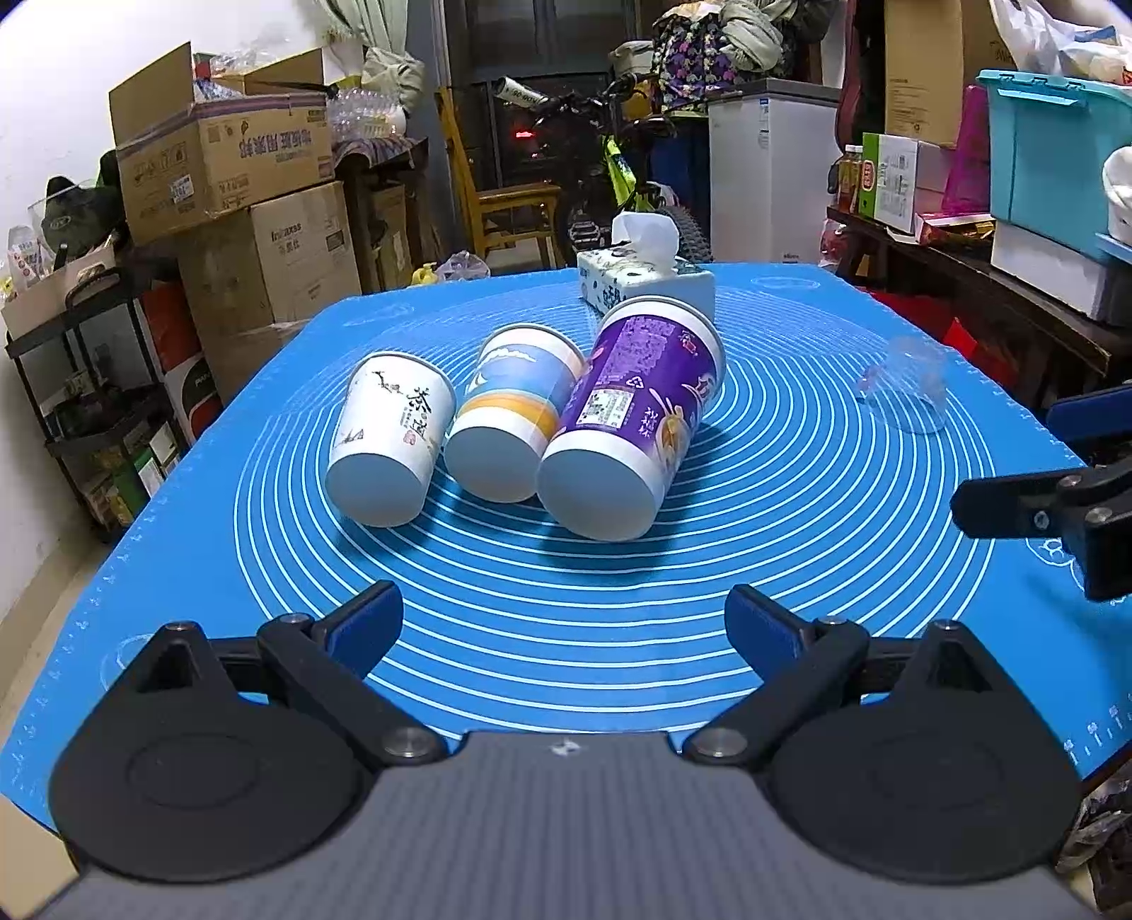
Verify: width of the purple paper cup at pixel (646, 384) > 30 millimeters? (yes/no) Yes.
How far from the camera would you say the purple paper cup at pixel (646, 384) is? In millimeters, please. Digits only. 231
